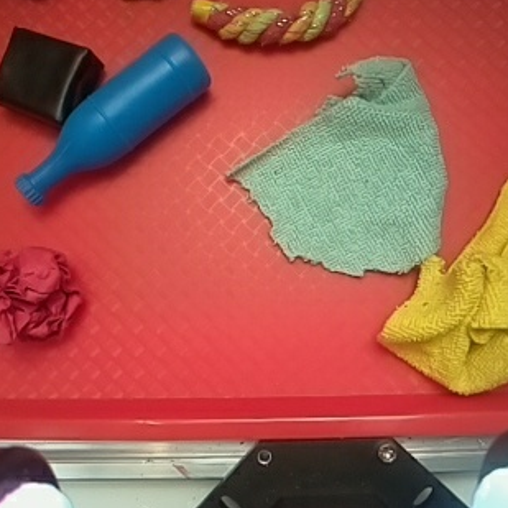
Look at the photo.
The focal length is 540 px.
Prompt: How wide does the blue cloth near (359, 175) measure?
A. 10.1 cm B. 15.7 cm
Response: A. 10.1 cm

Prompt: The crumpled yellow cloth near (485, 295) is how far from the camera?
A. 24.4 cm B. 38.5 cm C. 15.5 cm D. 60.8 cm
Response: A. 24.4 cm

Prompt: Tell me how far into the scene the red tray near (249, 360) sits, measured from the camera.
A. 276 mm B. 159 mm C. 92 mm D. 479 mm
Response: A. 276 mm

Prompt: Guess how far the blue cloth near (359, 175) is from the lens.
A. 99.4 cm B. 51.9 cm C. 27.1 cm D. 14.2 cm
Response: C. 27.1 cm

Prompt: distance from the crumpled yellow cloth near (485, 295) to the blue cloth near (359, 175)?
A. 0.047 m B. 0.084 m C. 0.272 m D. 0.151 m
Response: B. 0.084 m

